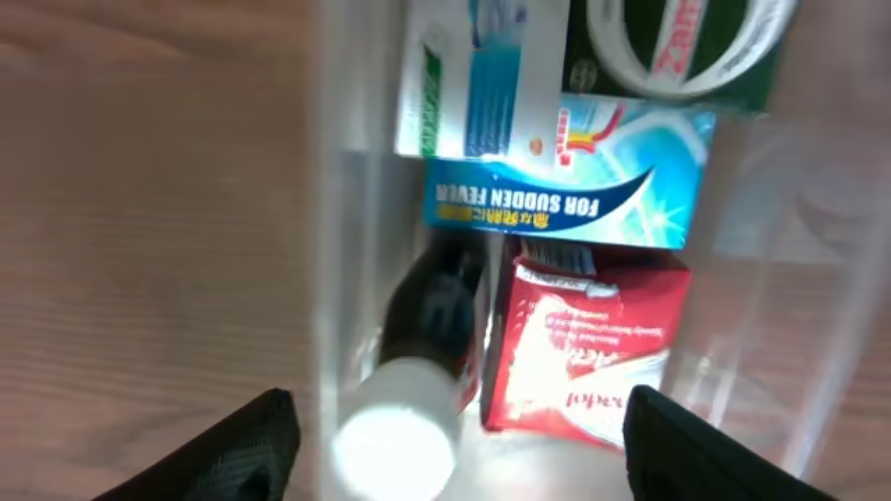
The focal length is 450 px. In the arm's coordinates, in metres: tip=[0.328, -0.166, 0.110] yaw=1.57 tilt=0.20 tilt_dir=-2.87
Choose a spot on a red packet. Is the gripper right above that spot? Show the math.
Red packet: at (589, 322)
Going straight down, the gripper lands at: (462, 257)
Gap right in the picture ≈ 0.049 m
Gap up in the picture ≈ -0.012 m
Picture right, in the arm's axes = (cos(yaw), sin(yaw)) = (cos(1.57), sin(1.57)) = (0.001, 1.000)
Picture up, in the arm's axes = (-sin(yaw), cos(yaw)) = (-1.000, 0.001)
Move = gap right × picture right + gap up × picture up = 0.049 × (0.001, 1.000) + (-0.012) × (-1.000, 0.001) = (0.012, 0.049) m
New position = tip + move = (0.328, -0.166) + (0.012, 0.049) = (0.340, -0.117) m
Length of the move = √(0.012² + 0.049²) = 0.050 m
Lined up (within 0.02 m)? 0.050 ≥ 0.02, so no
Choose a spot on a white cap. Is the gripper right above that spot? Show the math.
White cap: at (394, 457)
Going straight down, the gripper lands at: (462, 257)
Gap right in the picture ≈ -0.012 m
Gap up in the picture ≈ -0.016 m
Picture right, in the arm's axes = (cos(yaw), sin(yaw)) = (cos(1.57), sin(1.57)) = (0.001, 1.000)
Picture up, in the arm's axes = (-sin(yaw), cos(yaw)) = (-1.000, 0.001)
Move = gap right × picture right + gap up × picture up = -0.012 × (0.001, 1.000) + (-0.016) × (-1.000, 0.001) = (0.016, -0.012) m
New position = tip + move = (0.328, -0.166) + (0.016, -0.012) = (0.344, -0.178) m
Length of the move = √(0.016² + (-0.012)²) = 0.02000 m
Lined up (within 0.02 m)? 0.02000 ≥ 0.02, so no
